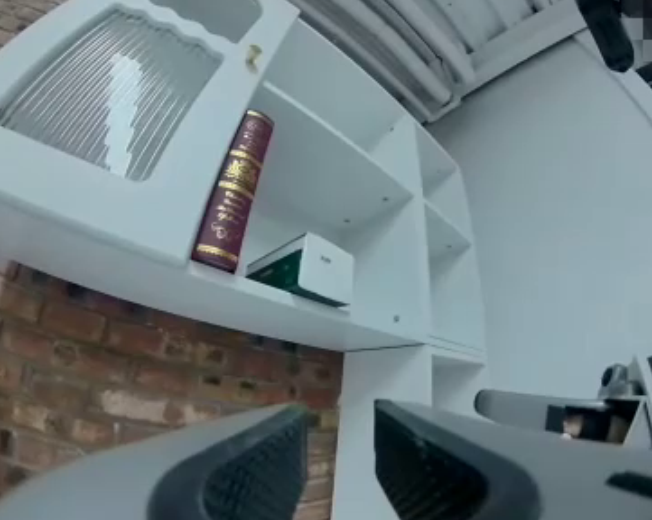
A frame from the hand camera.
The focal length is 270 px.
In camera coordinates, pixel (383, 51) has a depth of 110 cm.
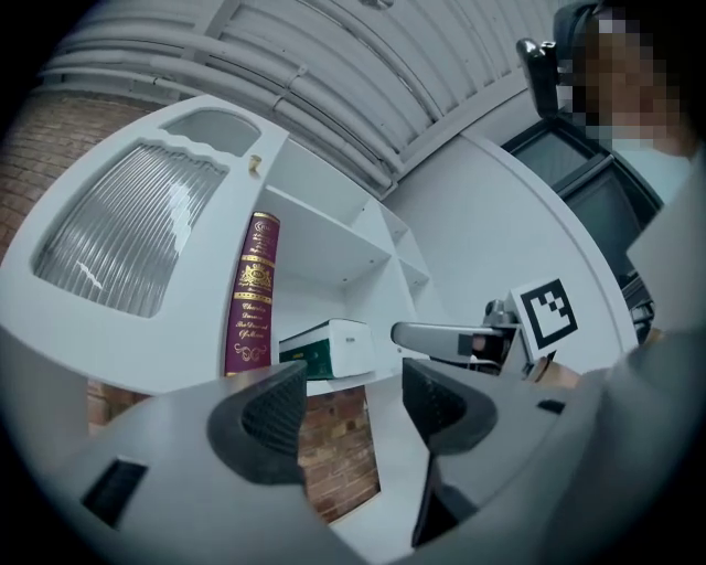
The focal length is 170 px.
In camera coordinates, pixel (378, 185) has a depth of 127 cm.
